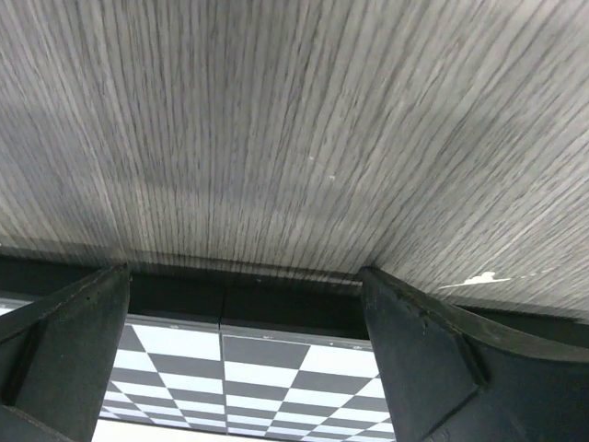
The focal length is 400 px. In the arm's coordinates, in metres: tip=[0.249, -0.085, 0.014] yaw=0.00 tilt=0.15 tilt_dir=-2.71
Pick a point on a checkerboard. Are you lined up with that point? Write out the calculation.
Checkerboard: at (248, 367)
Going straight down, the gripper lands at: (247, 261)
Offset right in the image ~ 0.002 m
Offset up in the image ~ -0.065 m
Image right, in the arm's axes = (cos(yaw), sin(yaw)) = (cos(0.00), sin(0.00)) = (1.000, 0.000)
Image up, in the arm's axes = (-sin(yaw), cos(yaw)) = (0.000, 1.000)
Move = offset right * image right + offset up * image up = 0.002 * (1.000, 0.000) + (-0.065) * (0.000, 1.000) = (0.002, -0.065) m
Target = tip + move = (0.249, -0.085) + (0.002, -0.065) = (0.251, -0.150) m
Length of the move = sqrt(0.002**2 + (-0.065)**2) = 0.065 m
Lined up (within 0.02 m)? 0.065 >= 0.02, so no
